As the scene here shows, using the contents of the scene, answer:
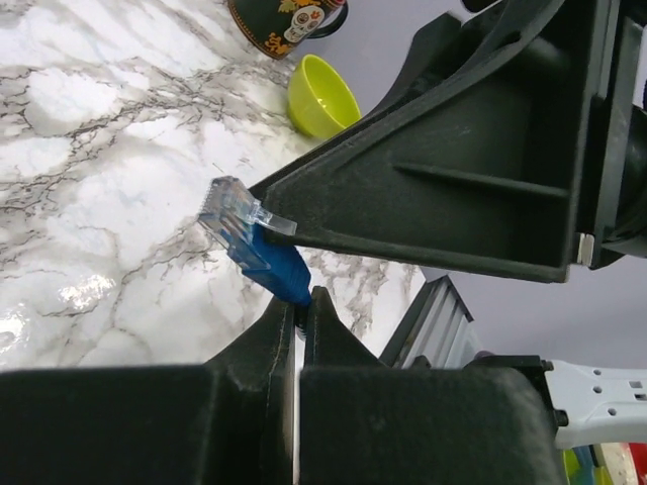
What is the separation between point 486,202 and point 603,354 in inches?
25.44

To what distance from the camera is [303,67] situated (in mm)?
462

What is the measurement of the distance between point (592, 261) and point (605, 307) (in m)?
0.580

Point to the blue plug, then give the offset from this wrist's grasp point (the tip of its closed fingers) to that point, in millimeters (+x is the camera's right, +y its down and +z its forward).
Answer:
(254,248), offset (-10, -19, -59)

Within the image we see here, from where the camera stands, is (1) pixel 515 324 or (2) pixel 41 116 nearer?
(2) pixel 41 116

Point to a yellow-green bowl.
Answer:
[321, 96]

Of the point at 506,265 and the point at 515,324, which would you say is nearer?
the point at 506,265

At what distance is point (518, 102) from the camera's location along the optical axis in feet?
0.380

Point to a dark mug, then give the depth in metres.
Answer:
[288,18], 0.486 metres

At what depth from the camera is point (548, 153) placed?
11.2 centimetres

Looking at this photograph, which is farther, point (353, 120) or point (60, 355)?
point (353, 120)

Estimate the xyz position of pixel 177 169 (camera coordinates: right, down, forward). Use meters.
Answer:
(-0.124, -0.065, 0.329)

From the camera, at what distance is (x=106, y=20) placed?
33.6cm

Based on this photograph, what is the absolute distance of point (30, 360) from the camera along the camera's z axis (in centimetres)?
20.2

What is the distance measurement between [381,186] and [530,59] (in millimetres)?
56

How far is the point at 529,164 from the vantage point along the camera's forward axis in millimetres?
116

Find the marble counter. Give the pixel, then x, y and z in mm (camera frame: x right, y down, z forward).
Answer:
[92, 202], at (-155, -30, 261)

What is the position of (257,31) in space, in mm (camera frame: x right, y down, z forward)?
(-87, -274, 499)

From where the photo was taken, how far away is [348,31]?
1.958 feet

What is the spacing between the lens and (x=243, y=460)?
52mm

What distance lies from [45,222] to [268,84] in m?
0.340
